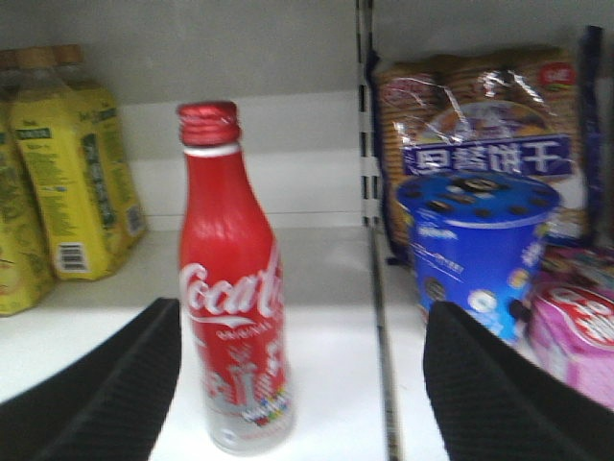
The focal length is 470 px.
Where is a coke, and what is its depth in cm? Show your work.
Pixel: (231, 278)
Opposite edges: (179, 281), (281, 273)
Size in the image = √((281 - 179)² + (281 - 273)²) = 102 px
Real size ≈ 5.0 cm
Distance = focal length × real size / size in the image = 470 × 5.0 / 102 = 23.0 cm
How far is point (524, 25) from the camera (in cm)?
43.9
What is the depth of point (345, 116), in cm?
50.8
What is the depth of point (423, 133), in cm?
42.2
